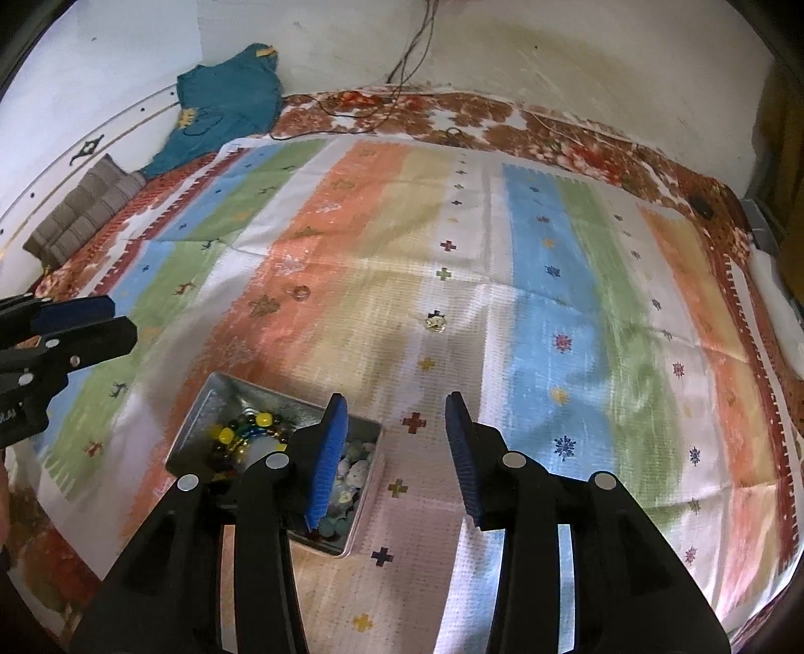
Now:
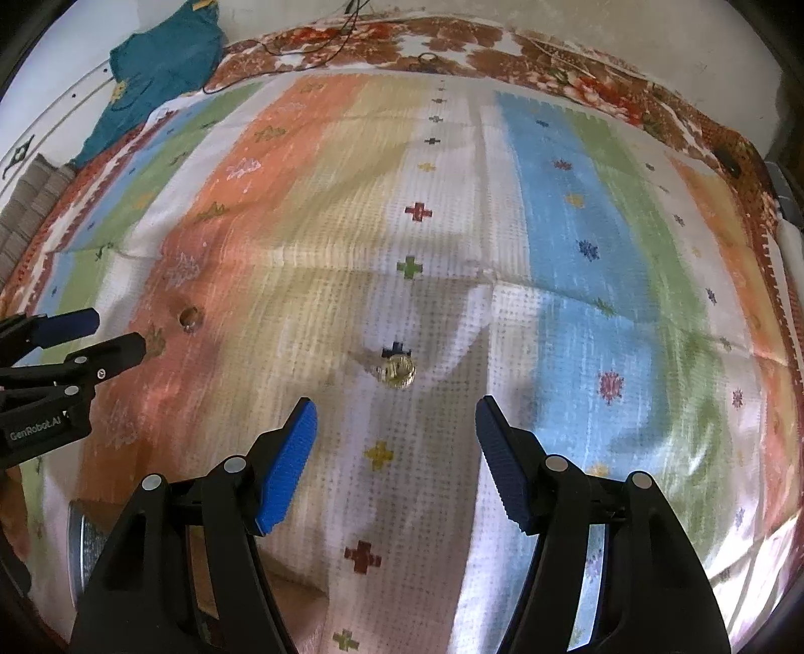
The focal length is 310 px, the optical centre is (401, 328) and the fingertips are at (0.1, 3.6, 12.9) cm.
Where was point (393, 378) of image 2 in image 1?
[434, 327]
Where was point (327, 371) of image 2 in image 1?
[396, 323]
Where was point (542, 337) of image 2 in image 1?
[517, 312]
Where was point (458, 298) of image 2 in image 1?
[470, 290]
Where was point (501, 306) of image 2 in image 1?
[494, 295]
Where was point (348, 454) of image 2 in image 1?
[408, 363]
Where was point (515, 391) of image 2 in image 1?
[502, 338]
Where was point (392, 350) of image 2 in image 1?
[434, 314]
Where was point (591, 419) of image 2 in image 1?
[550, 359]
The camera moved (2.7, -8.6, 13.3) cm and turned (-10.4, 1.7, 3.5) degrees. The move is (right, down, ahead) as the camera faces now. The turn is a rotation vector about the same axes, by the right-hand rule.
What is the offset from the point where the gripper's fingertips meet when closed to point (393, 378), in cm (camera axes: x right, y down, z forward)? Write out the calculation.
Same point in image 1: (434, 327)
Lens distortion: small
With the camera's turn undone = (434, 327) rotated by (10.4, -1.7, -3.5) degrees = (423, 268)
Parallax in y = 268 - 378 = -110 px
Pixels from centre = 268 - 328 = -60 px
Depth = (focal length * move down - pixels from centre * move ahead) / parallax = (310 * (-8.6) - (-60) * 13.3) / (-110) = (-2666 - (-798)) / (-110) = -1868 / (-110) = 17.0 cm
Right of the camera = (x - centre x) * depth / focal length = (393 - 401) * 17.0 / 310 = -0.4 cm
Down from the camera = (y - centre y) * depth / focal length = (378 - 328) * 17.0 / 310 = 2.7 cm
From the fingertips = (right, down, depth) - fingertips = (-0.4, 2.7, 17.0) - (0.1, 3.6, 12.9) = (-0.5, -0.9, 4.1) cm
Between the fingers? no
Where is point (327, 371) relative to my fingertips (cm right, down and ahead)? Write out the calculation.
Same point in image 1: (396, 323)
Lens distortion: small
With the camera's turn undone = (396, 323) rotated by (10.4, -1.7, -3.5) degrees = (385, 267)
Parallax in y = 267 - 371 = -104 px
Pixels from centre = 267 - 328 = -61 px
Depth = (focal length * move down - pixels from centre * move ahead) / parallax = (310 * (-8.6) - (-61) * 13.3) / (-104) = (-2666 - (-811.3)) / (-104) = -1854.7 / (-104) = 17.8 cm
Right of the camera = (x - centre x) * depth / focal length = (327 - 401) * 17.8 / 310 = -4.2 cm
Down from the camera = (y - centre y) * depth / focal length = (371 - 328) * 17.8 / 310 = 2.5 cm
From the fingertips = (right, down, depth) - fingertips = (-4.2, 2.5, 17.8) - (0.1, 3.6, 12.9) = (-4.3, -1.1, 4.9) cm
Between the fingers? no
